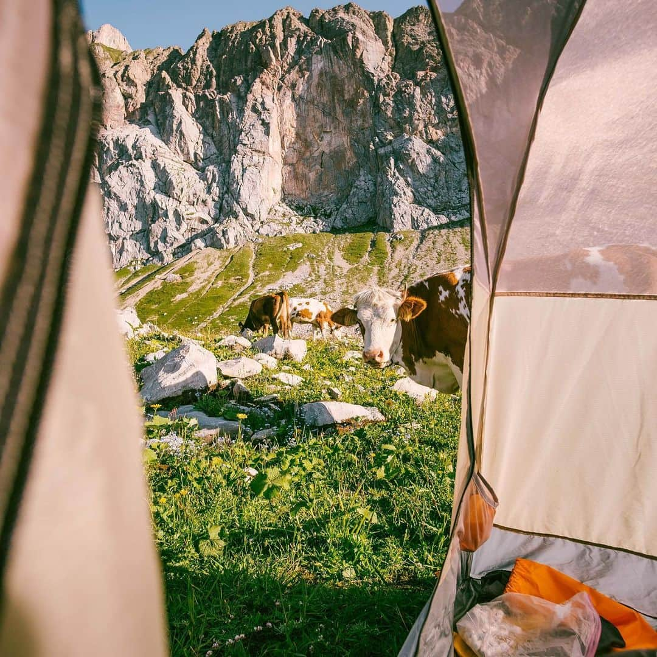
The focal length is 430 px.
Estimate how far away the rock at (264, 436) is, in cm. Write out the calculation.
Edge pixels: (250, 438), (278, 431)
Physical size ≈ 34.2 cm
Apparent size = √((278 − 250)² + (438 − 431)²) = 29 px
Distance = focal length × physical size ÷ apparent size = 430 × 34.2 ÷ 29 = 507.1 cm
